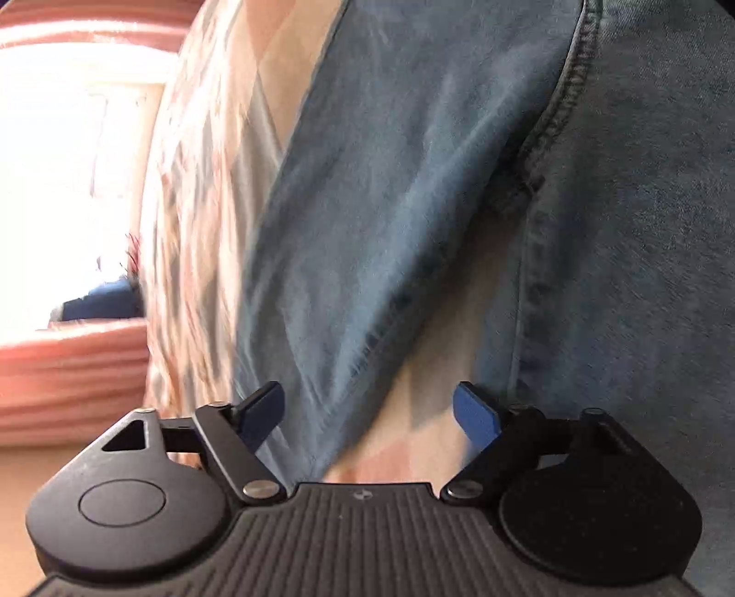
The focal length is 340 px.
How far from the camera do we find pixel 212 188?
1.656 ft

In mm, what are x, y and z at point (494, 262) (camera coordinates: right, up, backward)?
(59, 23, -147)

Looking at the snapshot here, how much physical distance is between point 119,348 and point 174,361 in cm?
98.9

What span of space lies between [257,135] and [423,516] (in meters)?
0.399

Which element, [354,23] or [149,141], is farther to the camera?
[149,141]

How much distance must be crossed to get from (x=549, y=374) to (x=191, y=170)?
0.748m

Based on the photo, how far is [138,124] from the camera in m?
1.734

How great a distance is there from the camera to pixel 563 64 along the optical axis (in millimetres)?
100

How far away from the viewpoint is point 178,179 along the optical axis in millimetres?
713

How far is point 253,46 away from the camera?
30.1cm

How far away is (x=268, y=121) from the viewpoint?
31.7 centimetres

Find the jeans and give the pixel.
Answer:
[413,183]

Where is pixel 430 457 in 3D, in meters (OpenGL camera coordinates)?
(0.039, -0.087, -0.189)

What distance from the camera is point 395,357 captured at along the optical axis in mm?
199

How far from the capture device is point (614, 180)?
0.096 meters

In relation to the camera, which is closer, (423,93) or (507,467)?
(507,467)

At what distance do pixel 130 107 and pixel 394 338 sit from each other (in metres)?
2.641

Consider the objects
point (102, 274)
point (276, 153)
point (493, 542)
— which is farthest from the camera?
point (102, 274)
